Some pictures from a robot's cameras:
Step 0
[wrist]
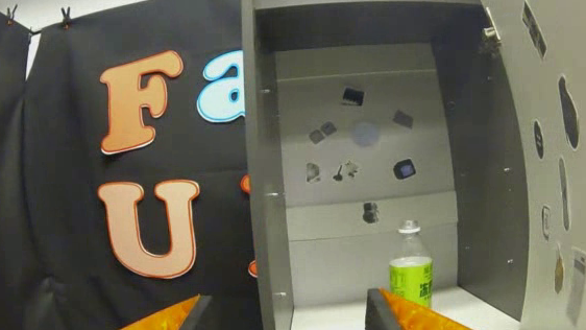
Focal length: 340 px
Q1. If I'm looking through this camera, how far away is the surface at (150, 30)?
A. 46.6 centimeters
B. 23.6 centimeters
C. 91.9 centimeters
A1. C.

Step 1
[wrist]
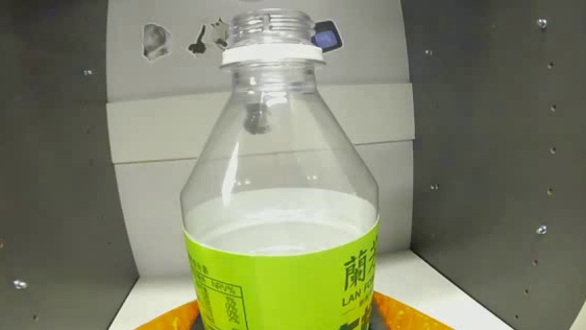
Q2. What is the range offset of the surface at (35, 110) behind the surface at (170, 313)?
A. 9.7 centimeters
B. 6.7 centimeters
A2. B.

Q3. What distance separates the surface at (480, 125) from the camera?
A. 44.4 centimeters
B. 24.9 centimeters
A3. B.

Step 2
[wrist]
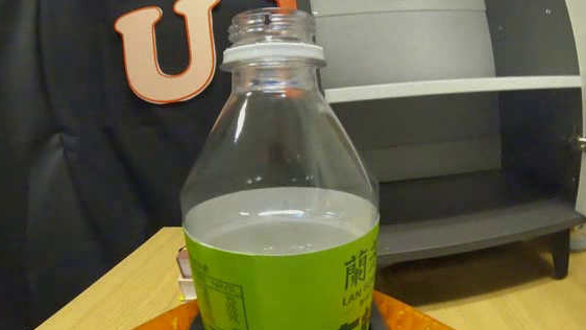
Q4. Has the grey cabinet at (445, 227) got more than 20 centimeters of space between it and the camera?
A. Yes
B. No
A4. A.

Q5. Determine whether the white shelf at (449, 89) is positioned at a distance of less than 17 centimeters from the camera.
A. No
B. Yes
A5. A.

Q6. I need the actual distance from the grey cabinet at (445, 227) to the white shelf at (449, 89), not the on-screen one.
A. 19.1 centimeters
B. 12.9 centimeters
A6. A.

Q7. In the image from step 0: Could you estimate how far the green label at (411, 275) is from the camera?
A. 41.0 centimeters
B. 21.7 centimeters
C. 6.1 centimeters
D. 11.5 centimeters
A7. A.

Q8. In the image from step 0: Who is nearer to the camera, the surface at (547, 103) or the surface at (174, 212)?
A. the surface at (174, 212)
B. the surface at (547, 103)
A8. B.

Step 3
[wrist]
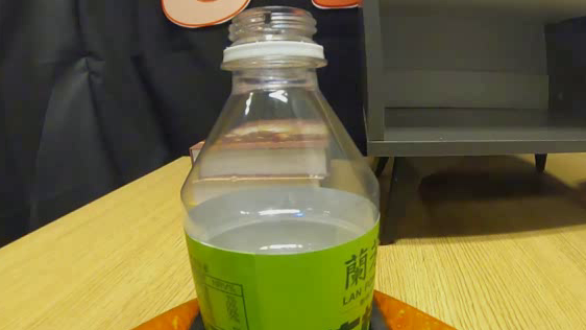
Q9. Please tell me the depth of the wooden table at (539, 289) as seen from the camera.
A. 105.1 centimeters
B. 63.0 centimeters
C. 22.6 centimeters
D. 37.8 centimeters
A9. C.

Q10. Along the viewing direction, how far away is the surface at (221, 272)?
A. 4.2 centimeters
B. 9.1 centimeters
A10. B.

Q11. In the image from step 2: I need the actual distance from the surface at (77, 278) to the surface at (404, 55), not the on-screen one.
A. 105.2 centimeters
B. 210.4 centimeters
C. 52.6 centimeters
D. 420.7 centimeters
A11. A.

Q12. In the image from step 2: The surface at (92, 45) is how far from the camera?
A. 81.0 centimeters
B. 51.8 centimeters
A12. A.

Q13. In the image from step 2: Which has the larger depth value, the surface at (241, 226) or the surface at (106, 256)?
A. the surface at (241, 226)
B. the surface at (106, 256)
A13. B.

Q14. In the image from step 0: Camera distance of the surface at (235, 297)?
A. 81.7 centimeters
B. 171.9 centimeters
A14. A.

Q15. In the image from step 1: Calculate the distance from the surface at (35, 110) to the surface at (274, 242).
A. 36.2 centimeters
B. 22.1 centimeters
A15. B.

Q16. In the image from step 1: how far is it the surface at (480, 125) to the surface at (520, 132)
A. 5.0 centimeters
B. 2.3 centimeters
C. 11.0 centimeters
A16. A.

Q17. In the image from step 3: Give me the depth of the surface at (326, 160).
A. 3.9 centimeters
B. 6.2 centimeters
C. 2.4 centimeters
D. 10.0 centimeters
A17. D.

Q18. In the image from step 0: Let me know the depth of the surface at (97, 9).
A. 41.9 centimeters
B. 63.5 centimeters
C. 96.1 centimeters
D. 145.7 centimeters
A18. C.

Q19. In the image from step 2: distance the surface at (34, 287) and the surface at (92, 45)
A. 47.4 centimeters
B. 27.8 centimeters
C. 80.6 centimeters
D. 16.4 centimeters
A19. C.

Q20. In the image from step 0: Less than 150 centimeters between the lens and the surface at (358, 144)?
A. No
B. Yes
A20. B.

